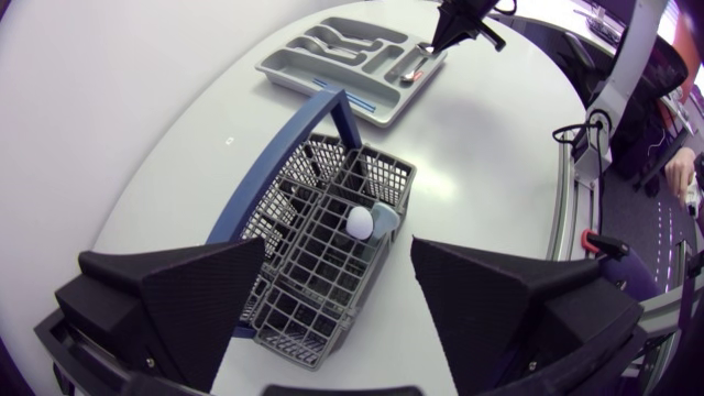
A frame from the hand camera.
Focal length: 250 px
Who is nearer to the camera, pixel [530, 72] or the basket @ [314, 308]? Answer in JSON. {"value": "basket @ [314, 308]"}
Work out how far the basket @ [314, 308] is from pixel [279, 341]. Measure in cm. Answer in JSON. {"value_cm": 4.6}
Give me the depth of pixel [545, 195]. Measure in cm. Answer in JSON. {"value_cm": 31.0}
